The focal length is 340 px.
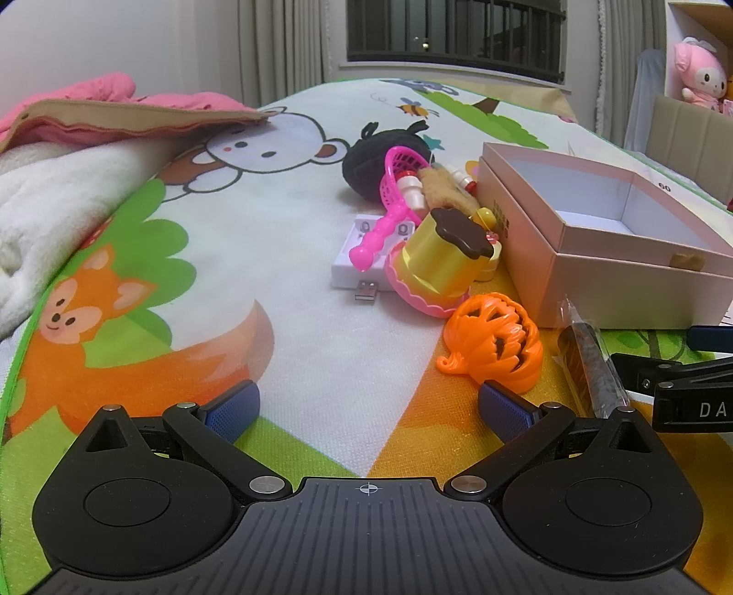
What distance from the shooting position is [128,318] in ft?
0.623

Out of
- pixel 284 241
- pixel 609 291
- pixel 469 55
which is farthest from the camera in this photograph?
pixel 469 55

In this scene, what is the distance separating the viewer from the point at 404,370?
6.37 inches

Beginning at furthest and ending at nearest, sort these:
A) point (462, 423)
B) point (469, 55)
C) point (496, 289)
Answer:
1. point (469, 55)
2. point (496, 289)
3. point (462, 423)

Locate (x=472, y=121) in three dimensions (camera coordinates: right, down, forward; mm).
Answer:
(195, -342, 560)

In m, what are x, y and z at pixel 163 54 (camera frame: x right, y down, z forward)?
(-0.727, -0.881, 0.804)

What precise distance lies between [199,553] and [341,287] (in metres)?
0.186

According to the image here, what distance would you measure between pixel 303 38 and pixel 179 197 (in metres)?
1.790

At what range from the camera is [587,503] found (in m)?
0.046

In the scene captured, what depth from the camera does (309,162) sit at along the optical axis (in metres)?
0.386

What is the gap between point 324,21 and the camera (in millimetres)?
1417

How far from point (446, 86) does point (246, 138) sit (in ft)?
1.659

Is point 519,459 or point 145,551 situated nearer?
point 145,551

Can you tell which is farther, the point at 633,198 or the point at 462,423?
the point at 633,198

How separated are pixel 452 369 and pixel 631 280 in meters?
0.126

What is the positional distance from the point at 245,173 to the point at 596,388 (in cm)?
37.6

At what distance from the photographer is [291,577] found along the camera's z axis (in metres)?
0.037

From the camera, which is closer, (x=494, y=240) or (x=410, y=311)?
(x=410, y=311)

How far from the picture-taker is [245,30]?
4.602 ft

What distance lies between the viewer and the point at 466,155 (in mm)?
468

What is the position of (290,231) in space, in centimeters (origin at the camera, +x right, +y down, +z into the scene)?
(-6.6, -6.0, 27.9)

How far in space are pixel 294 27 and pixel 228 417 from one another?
2065 mm

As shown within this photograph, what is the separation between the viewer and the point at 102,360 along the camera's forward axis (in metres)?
0.157
